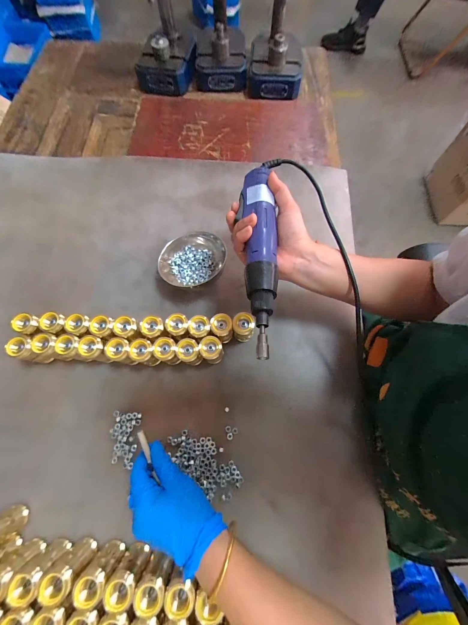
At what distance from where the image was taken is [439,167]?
3.529ft

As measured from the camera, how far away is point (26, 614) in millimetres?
251

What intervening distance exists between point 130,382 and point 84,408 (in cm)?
7.4

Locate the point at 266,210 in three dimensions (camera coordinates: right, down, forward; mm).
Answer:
(39, -125, 294)

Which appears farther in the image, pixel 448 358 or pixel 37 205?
pixel 37 205

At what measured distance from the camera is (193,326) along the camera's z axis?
13.22 inches

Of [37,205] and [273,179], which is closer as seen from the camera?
[273,179]

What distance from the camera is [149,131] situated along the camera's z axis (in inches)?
20.89

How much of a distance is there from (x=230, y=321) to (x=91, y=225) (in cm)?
34.6

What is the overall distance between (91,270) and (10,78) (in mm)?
1423

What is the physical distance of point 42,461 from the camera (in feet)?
1.109

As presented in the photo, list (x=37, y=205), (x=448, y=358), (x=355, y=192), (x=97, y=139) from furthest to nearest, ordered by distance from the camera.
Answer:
1. (x=355, y=192)
2. (x=97, y=139)
3. (x=37, y=205)
4. (x=448, y=358)

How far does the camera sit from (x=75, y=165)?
50.8 cm

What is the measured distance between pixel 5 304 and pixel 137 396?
0.891ft

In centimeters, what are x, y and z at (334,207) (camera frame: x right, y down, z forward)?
(19.8, -20.6, 47.4)

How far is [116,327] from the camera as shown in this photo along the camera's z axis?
33.4 centimetres

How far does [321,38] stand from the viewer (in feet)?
4.531

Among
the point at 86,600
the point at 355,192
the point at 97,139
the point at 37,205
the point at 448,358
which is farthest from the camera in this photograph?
the point at 355,192

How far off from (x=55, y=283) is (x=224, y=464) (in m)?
0.405

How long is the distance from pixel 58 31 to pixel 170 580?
217.4 centimetres

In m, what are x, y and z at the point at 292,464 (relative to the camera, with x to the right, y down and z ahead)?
(0.083, 0.216, 0.343)

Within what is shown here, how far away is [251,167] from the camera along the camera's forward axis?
497mm

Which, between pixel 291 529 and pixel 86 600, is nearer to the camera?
pixel 86 600
